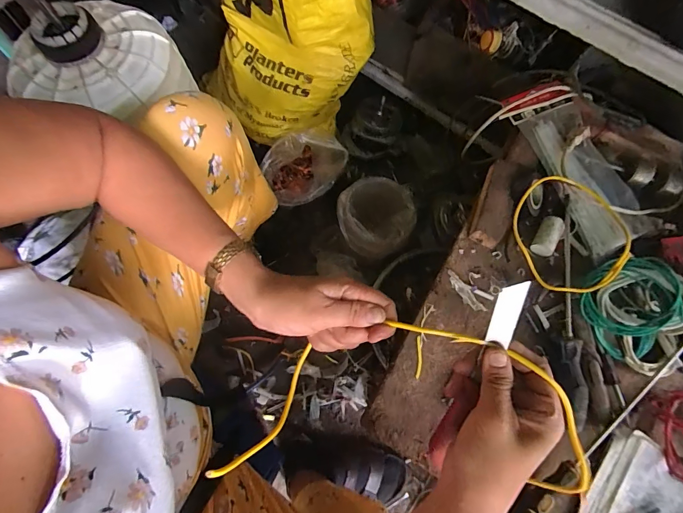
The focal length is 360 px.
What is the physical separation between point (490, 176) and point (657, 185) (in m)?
0.241

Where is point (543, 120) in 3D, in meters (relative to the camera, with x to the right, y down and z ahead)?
(0.307, -0.206, 0.551)

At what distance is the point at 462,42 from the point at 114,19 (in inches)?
24.41

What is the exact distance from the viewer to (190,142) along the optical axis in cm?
39.2

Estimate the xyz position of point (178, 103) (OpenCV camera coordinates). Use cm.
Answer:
(-17.6, -16.5, 39.4)

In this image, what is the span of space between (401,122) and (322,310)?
0.841 metres

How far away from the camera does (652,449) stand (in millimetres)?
438

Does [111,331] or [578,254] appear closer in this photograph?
[111,331]

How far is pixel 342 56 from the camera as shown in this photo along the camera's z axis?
27.64 inches

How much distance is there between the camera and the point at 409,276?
745 millimetres

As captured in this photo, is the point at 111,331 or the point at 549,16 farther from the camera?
the point at 549,16

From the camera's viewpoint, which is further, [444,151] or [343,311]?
[444,151]

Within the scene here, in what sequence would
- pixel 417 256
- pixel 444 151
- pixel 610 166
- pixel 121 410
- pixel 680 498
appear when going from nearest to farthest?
pixel 121 410 < pixel 680 498 < pixel 610 166 < pixel 417 256 < pixel 444 151

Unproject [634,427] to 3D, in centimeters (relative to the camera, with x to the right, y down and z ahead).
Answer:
(36.1, 21.0, 44.7)

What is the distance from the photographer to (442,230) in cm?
79.1

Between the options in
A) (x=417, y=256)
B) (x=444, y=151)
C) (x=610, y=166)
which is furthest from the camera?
(x=444, y=151)

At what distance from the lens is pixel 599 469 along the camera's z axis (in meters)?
0.435

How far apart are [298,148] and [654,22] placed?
1.914ft

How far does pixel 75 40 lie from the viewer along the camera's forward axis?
53.0cm

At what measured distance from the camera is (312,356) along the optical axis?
782mm

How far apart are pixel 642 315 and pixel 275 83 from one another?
0.720 meters

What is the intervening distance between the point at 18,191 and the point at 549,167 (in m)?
0.607

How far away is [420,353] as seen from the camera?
0.484m
